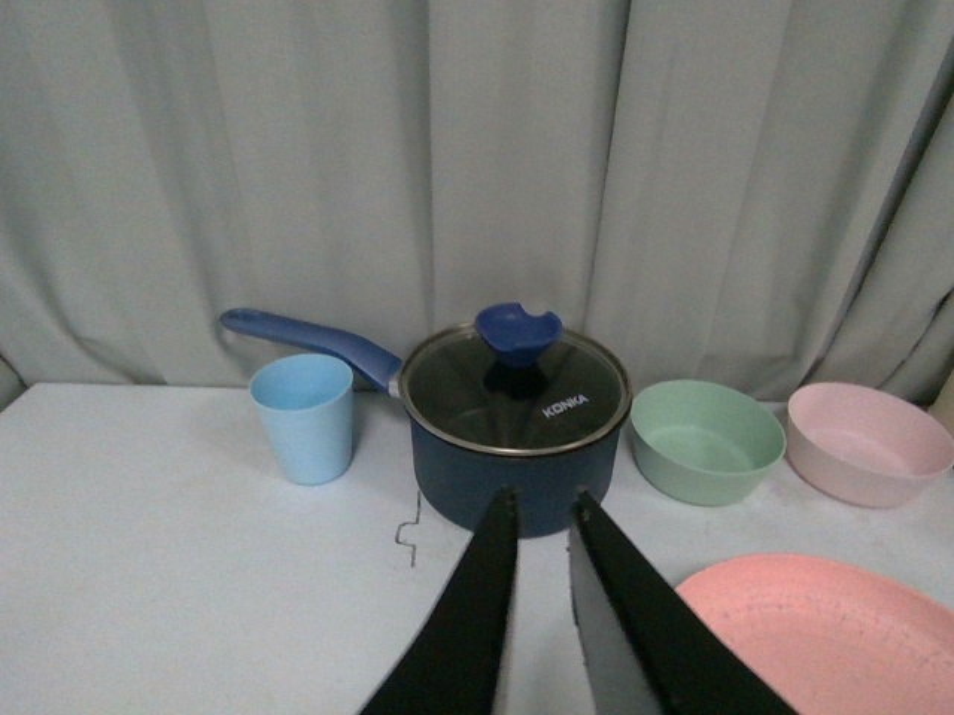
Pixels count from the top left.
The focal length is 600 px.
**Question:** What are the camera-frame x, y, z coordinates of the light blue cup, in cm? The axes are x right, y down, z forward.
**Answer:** -12.4, 6.6, 45.2

